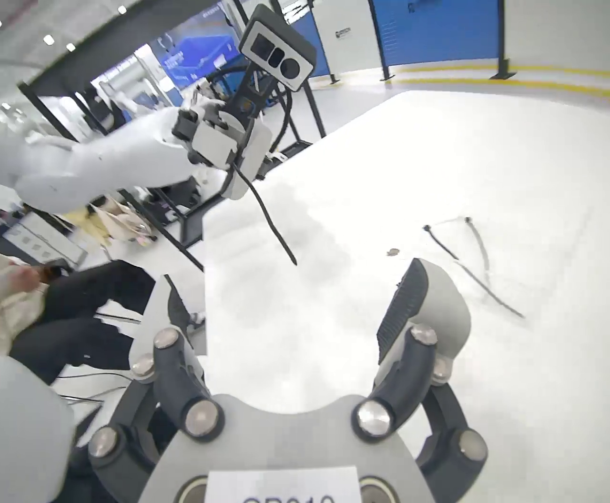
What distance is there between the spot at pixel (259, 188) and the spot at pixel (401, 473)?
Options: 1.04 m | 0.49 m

0.49 m

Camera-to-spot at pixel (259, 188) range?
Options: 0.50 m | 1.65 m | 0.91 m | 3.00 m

0.50 m

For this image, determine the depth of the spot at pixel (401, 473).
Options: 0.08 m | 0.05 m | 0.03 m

0.05 m

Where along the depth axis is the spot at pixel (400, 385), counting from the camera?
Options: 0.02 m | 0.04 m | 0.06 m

0.06 m

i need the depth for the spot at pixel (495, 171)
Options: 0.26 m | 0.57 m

0.26 m

